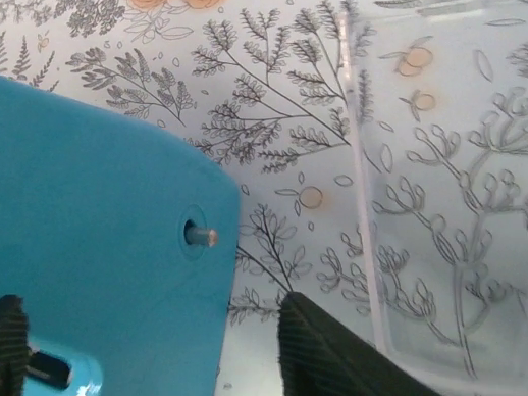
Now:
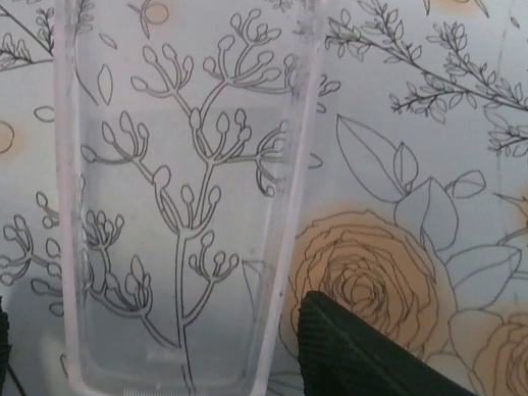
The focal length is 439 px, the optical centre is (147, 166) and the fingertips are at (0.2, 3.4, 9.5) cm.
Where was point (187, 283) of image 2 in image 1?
[465, 301]
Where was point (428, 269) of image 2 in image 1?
out of view
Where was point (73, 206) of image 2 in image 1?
[371, 242]
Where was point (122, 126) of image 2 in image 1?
[402, 187]
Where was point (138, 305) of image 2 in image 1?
[423, 313]
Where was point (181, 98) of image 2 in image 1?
[450, 164]
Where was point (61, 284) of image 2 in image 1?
[366, 292]
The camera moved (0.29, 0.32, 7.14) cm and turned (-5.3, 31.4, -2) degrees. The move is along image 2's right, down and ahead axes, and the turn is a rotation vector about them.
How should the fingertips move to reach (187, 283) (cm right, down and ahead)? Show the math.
In image 1: (465, 301)
Lens distortion: small
Corrected for the turn = (465, 301) rotated by (5.3, -31.4, 2) degrees = (176, 241)
Shift in y = 241 - 283 = -42 px
Pixels from centre = 241 - 166 = 75 px
Depth = (focal length * move down - pixels from centre * move ahead) / shift = (439 * 0.32 - 75 * 7.14) / (-42) = (140.48 - 535.5) / (-42) = -395.02 / (-42) = 9.4 cm
Right of the camera = (x - centre x) * depth / focal length = (187 - 147) * 9.4 / 439 = 0.9 cm
Down from the camera = (y - centre y) * depth / focal length = (283 - 166) * 9.4 / 439 = 2.5 cm
Offset = (right, down, depth) - fingertips = (0.9, 2.5, 9.4) - (0.2, 3.4, 9.5) = (0.7, -0.9, -0.1) cm
Between the fingers? yes
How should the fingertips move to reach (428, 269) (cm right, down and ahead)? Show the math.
In image 1: out of view, so can't triangulate
Estimated depth ~ 10.3 cm
Right of the camera = (x - centre x) * depth / focal length = (428 - 147) * 10.3 / 439 = 6.6 cm
Down from the camera = (y - centre y) * depth / focal length = (269 - 166) * 10.3 / 439 = 2.4 cm
Offset = (right, down, depth) - fingertips = (6.6, 2.4, 10.3) - (0.2, 3.4, 9.5) = (6.4, -1.0, 0.8) cm
Between the fingers? no
